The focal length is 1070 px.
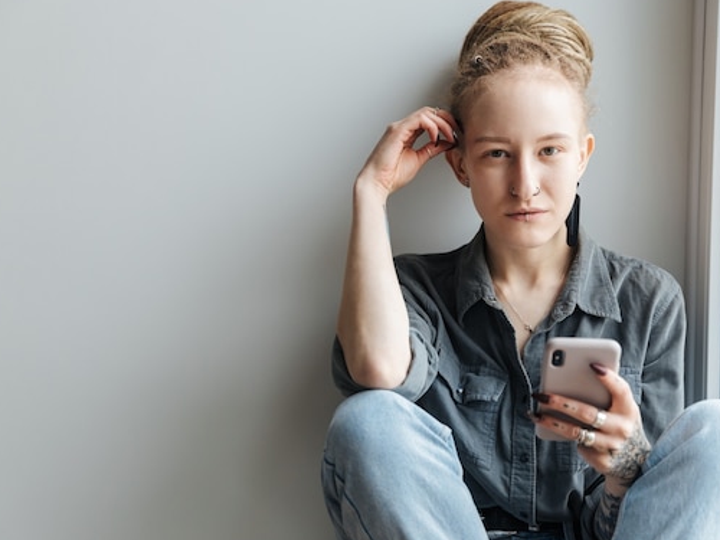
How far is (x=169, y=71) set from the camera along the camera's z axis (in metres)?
1.59

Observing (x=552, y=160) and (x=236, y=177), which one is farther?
(x=236, y=177)

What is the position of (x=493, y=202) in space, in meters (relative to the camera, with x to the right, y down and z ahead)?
(0.17, -0.09, 1.35)

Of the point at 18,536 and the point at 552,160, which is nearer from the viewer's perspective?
the point at 552,160

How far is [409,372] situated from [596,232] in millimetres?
405

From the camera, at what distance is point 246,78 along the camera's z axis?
62.3 inches

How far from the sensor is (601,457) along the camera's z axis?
1202 millimetres

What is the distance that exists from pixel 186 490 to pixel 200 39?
0.68 metres

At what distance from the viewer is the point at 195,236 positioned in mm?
1614

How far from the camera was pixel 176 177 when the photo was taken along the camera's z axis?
161cm

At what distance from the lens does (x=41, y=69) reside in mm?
1615

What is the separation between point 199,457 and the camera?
1.64 metres

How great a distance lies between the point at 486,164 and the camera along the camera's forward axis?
1.35 meters

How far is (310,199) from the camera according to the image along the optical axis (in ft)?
5.22

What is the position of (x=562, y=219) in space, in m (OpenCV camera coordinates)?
(0.26, -0.06, 1.35)

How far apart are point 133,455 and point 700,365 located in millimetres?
855

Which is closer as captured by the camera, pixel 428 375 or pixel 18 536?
pixel 428 375

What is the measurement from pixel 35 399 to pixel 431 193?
2.27 feet

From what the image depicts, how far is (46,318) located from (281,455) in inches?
16.5

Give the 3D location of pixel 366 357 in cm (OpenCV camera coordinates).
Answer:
(1, 11, 129)

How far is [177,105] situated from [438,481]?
73cm
